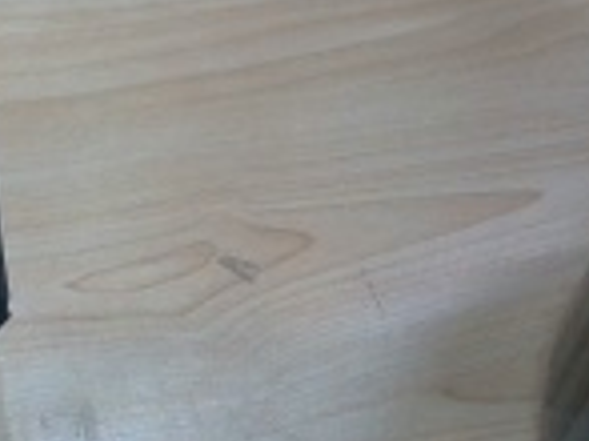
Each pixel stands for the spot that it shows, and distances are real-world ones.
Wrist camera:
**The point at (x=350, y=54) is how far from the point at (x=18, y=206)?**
Just about 11.6 cm.

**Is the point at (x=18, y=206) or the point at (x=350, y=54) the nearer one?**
That's the point at (x=18, y=206).

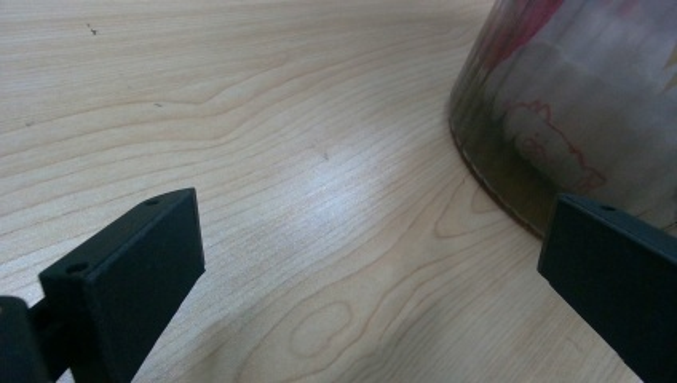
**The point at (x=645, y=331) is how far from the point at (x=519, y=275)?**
Just about 9.0 cm.

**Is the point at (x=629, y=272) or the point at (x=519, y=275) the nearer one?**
That's the point at (x=629, y=272).

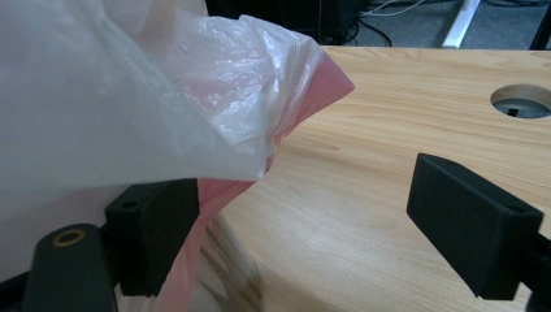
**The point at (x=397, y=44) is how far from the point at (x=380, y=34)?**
Just about 15.9 cm.

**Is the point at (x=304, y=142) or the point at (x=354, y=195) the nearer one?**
That's the point at (x=354, y=195).

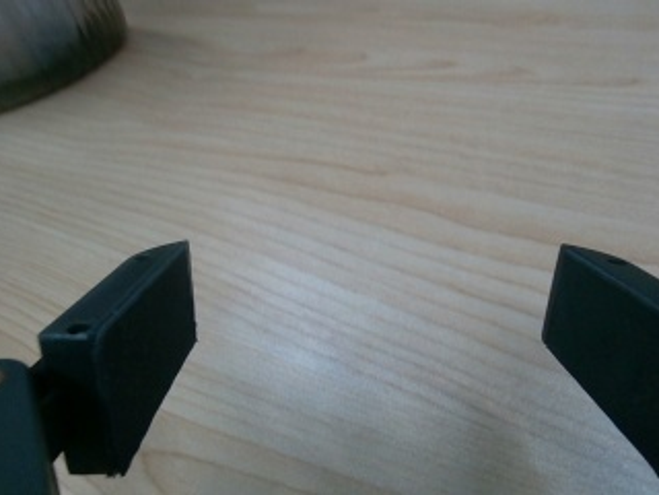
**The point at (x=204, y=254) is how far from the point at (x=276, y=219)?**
Just about 3.0 cm.

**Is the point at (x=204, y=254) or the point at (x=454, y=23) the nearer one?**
That's the point at (x=204, y=254).

